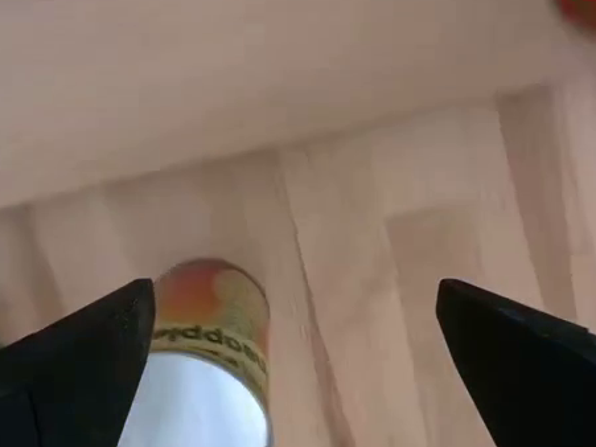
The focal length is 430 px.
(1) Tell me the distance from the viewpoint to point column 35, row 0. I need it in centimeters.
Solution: 15.5 cm
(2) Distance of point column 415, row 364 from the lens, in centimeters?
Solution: 24.5 cm
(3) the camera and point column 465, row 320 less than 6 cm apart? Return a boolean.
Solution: false
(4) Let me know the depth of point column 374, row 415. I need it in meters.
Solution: 0.250 m
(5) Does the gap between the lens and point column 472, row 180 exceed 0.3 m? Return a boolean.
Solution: false
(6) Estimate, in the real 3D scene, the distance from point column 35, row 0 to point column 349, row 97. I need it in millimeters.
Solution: 127 mm
